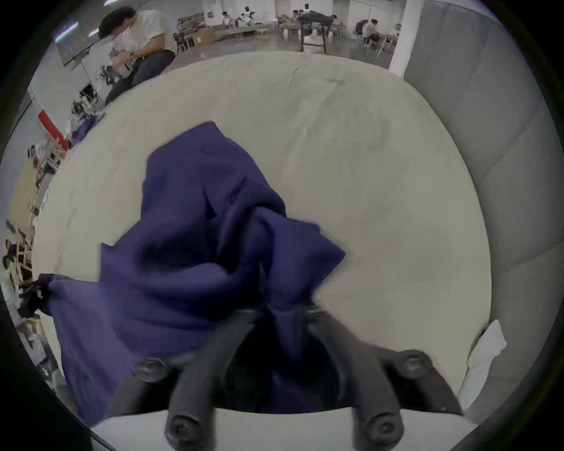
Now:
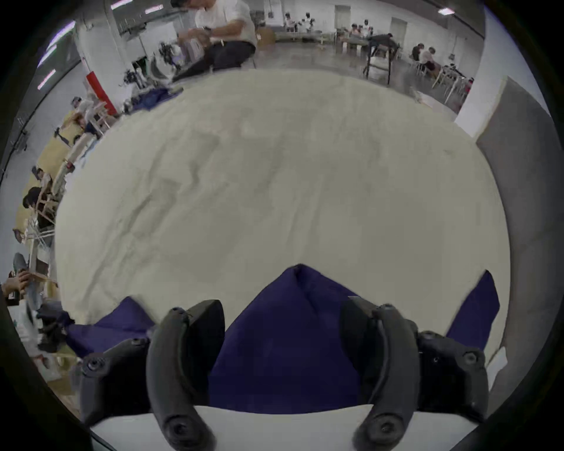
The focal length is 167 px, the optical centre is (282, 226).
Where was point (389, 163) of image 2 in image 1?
[215, 114]
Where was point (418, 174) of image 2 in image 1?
[254, 109]
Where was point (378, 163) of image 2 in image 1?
[199, 120]
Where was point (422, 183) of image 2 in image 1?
[255, 115]
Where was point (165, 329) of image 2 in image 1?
on the gripper
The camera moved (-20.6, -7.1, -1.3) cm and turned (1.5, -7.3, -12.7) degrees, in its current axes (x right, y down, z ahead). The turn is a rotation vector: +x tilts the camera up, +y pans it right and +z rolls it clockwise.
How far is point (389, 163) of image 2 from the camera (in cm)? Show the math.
In image 1: (215, 114)
Lens distortion: too large to triangulate
Depth ≈ 22.0 cm
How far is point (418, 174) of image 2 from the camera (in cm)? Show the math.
In image 1: (254, 109)
Lens distortion: too large to triangulate
Depth ≈ 21.0 cm
